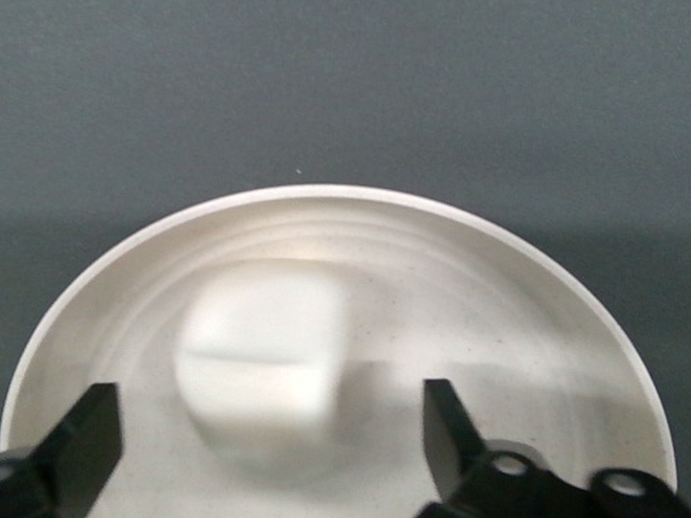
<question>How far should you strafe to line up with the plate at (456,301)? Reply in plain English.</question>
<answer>Lining my fingers up with the plate at (456,301) takes a sideways move of 55 mm to the right.</answer>
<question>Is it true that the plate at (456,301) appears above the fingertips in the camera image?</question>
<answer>Yes.</answer>
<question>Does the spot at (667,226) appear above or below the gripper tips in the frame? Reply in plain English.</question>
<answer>The spot at (667,226) appears above the gripper tips in the frame.</answer>
